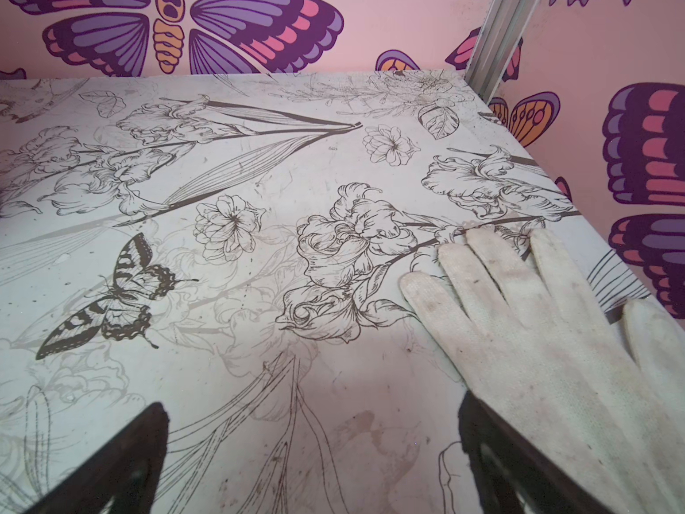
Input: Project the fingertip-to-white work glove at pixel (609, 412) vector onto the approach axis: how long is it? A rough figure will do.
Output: About 4 centimetres along the axis.
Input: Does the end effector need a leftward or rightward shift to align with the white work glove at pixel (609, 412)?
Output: Confirmed: right.
